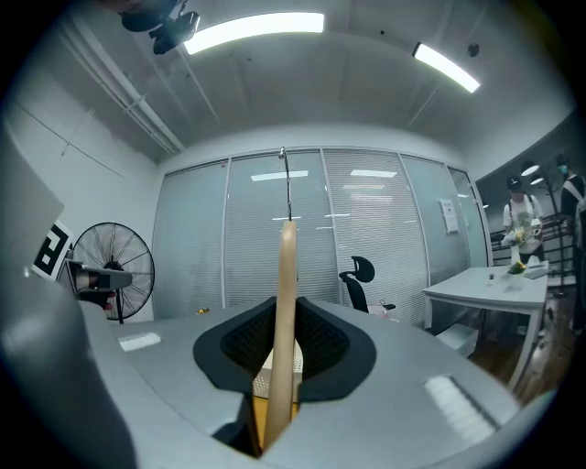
Input: 2.7m — is the point at 391,169 closer than that to the camera? True or false?
Output: True.
Input: between the point at 351,126 and the point at 353,223 which is further from camera
Reply in plain English.
Output: My answer is the point at 351,126.
Input: How far away from the viewer does the point at 228,251 sit? Reply in plain English.
Output: Approximately 1.2m.
Input: From where this photo was taken, how far away is the point at 370,253? Reply in plain English.
Output: Estimated at 1.2m.
Input: what is distance of the point at 271,109 to the camera
Reply in plain English.
Output: I'd say 1.6m.
